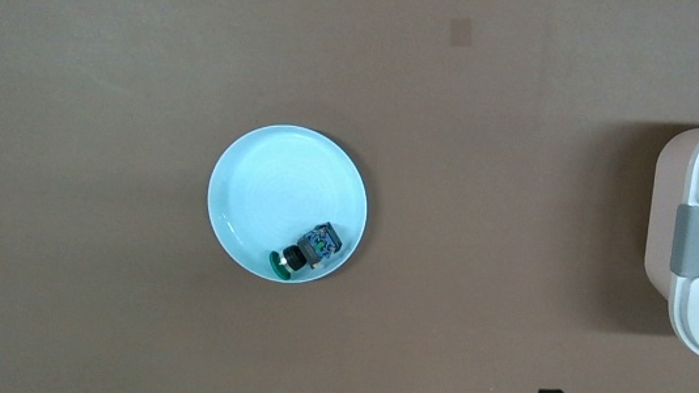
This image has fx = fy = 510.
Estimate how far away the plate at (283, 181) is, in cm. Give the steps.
True span ≈ 18.3 cm
Edge pixels: (208, 203), (365, 203)
Span in the image = 365 - 208 = 157 px
Depth = focal length * true span / span in the image = 510 * 18.3 / 157 = 59.4 cm
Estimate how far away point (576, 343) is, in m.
0.627
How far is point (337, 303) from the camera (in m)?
0.625
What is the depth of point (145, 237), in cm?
61.6
